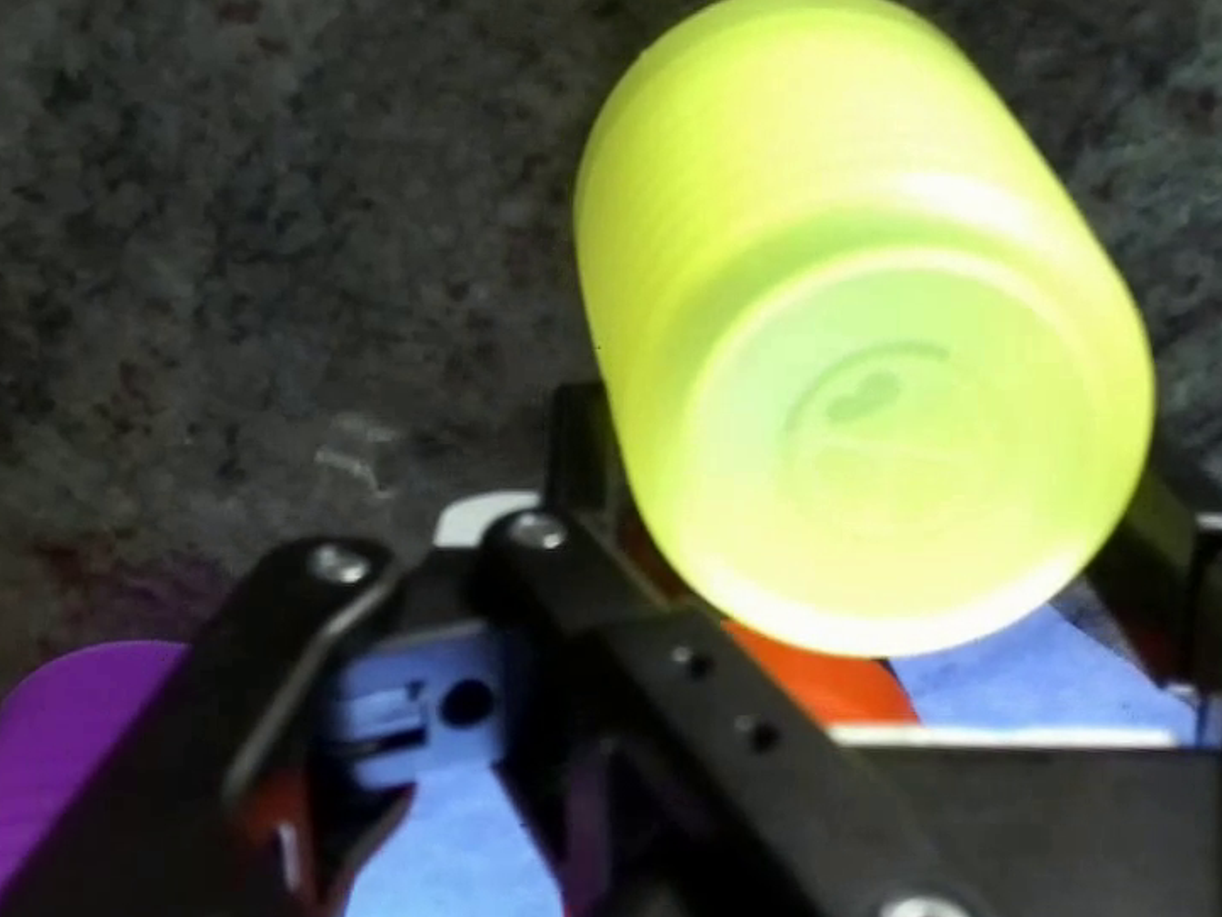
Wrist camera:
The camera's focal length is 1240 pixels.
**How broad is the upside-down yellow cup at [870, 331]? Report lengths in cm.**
5.5 cm

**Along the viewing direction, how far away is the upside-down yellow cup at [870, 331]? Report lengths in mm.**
125 mm

